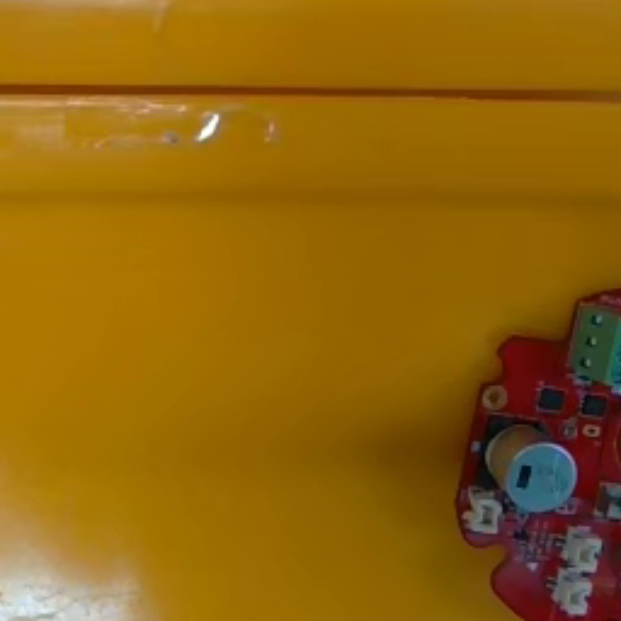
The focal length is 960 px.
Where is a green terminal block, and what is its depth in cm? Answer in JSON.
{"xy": [600, 343], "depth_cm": 21.6}
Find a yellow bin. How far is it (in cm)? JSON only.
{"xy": [120, 122], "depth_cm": 14.1}
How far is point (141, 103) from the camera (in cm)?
14.0
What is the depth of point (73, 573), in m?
0.240
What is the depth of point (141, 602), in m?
0.243
